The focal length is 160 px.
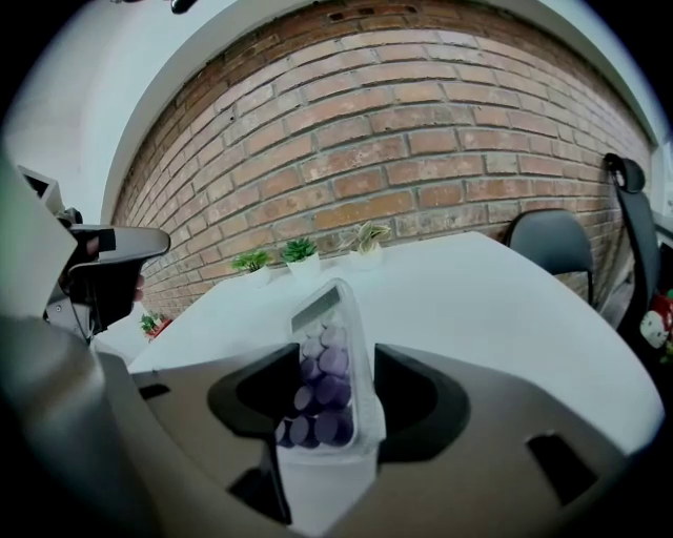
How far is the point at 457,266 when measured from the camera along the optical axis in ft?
0.726

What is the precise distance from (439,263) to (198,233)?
68.7cm

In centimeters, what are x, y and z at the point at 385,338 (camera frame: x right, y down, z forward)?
(5.3, 7.9, 16.2)

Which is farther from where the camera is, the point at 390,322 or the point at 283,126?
the point at 283,126

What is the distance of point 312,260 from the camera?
12.17 inches

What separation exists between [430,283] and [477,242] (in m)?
0.175

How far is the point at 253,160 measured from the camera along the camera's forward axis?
1.037 ft

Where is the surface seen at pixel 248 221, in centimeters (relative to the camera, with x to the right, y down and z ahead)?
(-23.9, -12.5, 38.9)

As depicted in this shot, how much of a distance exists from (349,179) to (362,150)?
2.56 inches

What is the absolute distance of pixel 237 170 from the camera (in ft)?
1.088

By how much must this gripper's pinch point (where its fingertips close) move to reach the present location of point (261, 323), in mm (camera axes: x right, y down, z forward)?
(-119, 40, 136)

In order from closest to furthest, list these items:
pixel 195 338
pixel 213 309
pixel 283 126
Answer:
pixel 195 338 → pixel 283 126 → pixel 213 309

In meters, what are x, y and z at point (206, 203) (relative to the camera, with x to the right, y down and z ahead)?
(-0.394, -0.194, 0.382)

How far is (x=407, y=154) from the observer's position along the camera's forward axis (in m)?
0.269

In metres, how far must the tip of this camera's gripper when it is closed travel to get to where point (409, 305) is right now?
0.133

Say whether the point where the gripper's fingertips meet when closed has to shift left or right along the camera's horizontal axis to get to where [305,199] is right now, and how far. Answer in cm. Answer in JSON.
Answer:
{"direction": "left", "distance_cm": 6.5}

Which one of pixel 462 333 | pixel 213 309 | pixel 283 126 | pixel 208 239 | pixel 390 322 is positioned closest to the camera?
pixel 462 333

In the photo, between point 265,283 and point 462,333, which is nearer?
point 462,333

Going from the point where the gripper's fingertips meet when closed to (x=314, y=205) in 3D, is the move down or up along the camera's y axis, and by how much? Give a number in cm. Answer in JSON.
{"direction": "up", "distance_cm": 19.5}

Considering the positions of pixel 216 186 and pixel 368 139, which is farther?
pixel 216 186

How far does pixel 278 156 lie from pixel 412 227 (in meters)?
0.348

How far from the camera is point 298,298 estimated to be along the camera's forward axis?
0.276 meters

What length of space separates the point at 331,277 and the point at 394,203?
8.24 inches

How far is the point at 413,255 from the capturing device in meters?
0.294

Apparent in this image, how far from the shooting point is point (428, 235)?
1.101 feet

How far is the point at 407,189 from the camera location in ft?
0.987

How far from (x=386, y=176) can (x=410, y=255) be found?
6.82 inches
